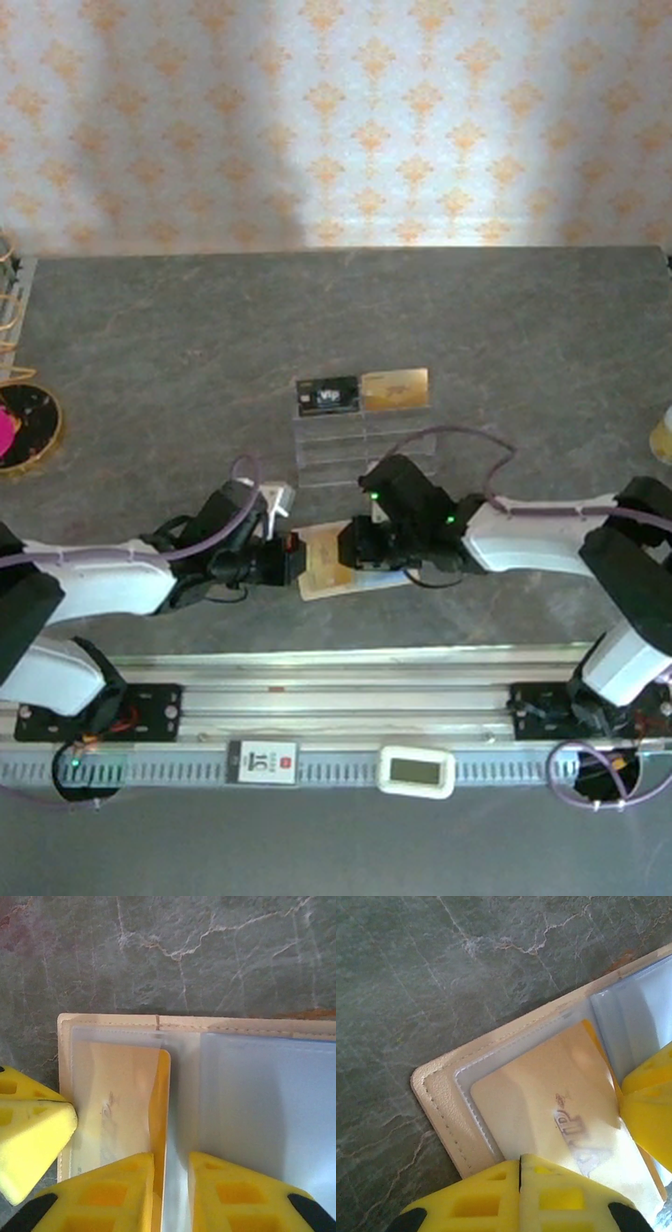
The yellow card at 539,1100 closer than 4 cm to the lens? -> no
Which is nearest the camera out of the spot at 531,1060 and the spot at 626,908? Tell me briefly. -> The spot at 531,1060, by the look of it.
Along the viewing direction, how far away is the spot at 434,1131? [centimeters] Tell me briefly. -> Roughly 8.7 cm.
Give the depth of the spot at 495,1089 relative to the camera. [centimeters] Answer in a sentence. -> That's 9.5 cm.
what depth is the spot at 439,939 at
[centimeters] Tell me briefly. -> Roughly 9.1 cm from the viewpoint.
